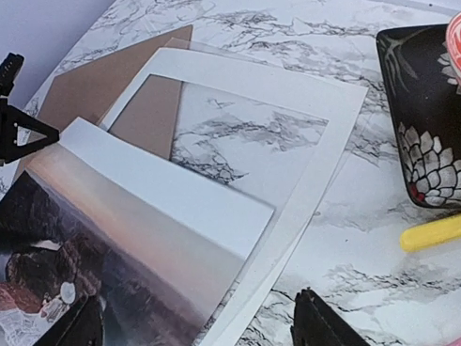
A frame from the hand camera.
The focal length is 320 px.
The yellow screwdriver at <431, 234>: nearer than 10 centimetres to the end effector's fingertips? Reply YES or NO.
NO
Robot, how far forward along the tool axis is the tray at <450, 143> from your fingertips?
about 12.7 centimetres
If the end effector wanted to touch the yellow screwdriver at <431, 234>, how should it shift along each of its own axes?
right: 16.6 centimetres, down: 4.7 centimetres and forward: 7.4 centimetres
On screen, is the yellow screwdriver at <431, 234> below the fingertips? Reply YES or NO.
NO
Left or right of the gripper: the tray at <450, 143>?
right
